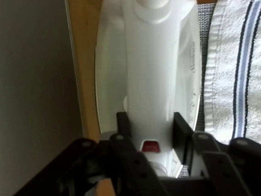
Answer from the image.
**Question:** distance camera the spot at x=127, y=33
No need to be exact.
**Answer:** 15 centimeters

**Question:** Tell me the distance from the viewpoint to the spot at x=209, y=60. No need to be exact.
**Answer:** 30 centimeters

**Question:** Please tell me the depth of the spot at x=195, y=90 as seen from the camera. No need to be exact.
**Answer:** 23 centimeters

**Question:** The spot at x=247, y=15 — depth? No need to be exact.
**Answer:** 29 centimeters

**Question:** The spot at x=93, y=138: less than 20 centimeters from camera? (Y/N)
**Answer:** N

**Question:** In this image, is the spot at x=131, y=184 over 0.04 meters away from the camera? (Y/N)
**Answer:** Y

